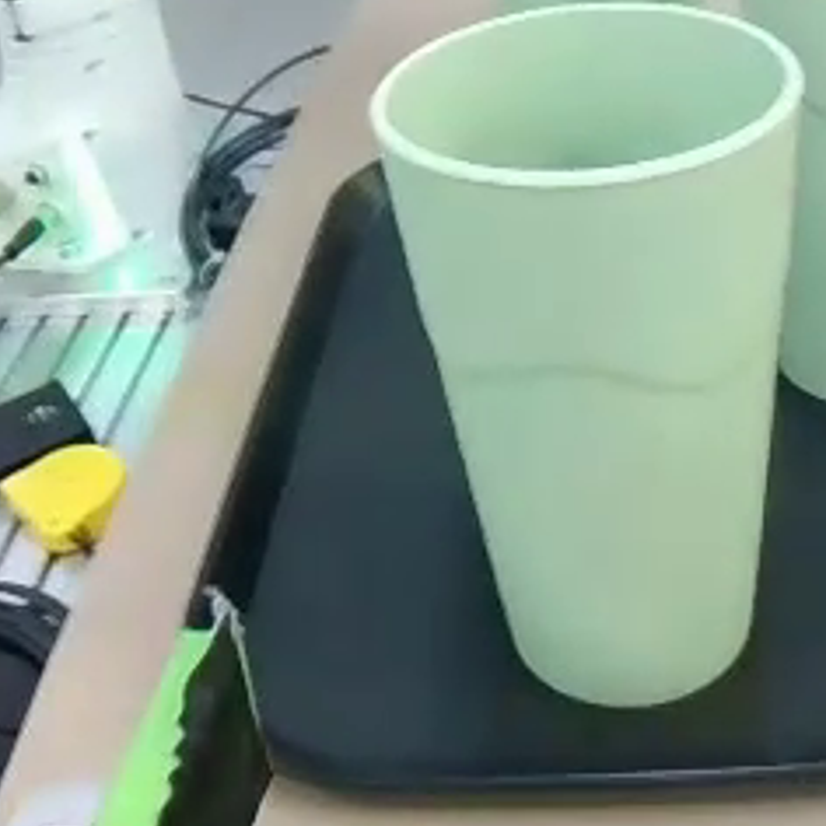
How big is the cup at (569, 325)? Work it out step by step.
True size ≈ 16.6 cm
Endpoints: (545, 680), (592, 9)
Size in pixels = √((592 - 545)² + (680 - 9)²) = 673 px
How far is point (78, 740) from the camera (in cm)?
31.6
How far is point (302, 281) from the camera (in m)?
0.474
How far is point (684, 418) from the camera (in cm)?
25.6
